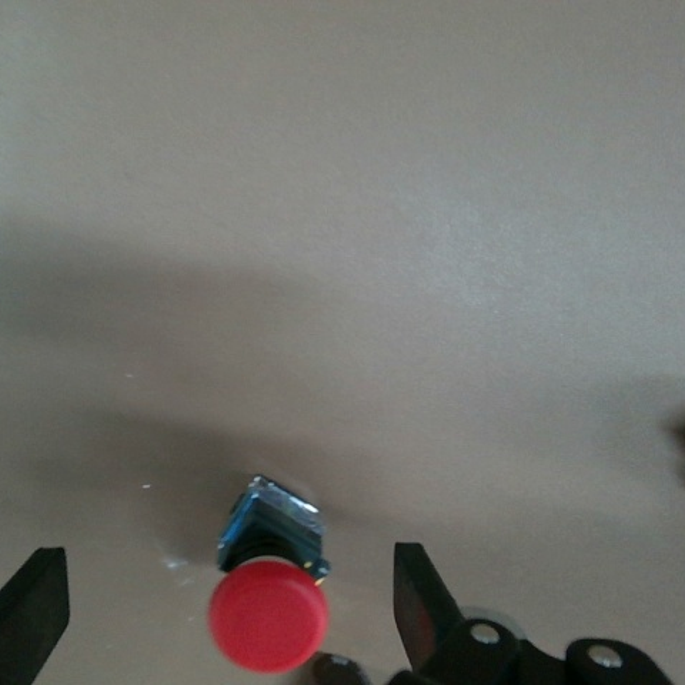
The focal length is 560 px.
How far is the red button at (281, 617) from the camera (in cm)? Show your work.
True size: about 4.1 cm
Endpoints: (209, 617), (327, 617)
Apparent size = 327 - 209 = 118 px
Distance from the camera = focal length * true size / apparent size = 560 * 4.1 / 118 = 19.5 cm
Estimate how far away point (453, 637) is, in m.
0.105
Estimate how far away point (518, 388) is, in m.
0.242
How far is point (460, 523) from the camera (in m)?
0.253
